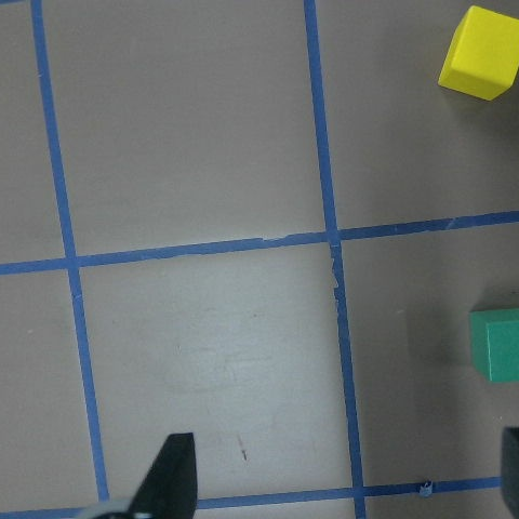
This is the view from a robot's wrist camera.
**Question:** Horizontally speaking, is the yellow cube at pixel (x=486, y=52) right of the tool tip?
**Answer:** yes

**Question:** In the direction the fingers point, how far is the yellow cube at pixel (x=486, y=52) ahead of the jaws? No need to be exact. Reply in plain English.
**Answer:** Around 25 cm to go.

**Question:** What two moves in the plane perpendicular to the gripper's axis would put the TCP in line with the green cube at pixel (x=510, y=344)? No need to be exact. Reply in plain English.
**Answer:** You'd move 15 cm right and 4 cm down.

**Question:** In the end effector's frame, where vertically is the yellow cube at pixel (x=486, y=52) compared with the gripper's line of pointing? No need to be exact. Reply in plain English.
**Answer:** A correction of 19 cm up.

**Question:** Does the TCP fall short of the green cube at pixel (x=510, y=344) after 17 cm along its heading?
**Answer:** yes

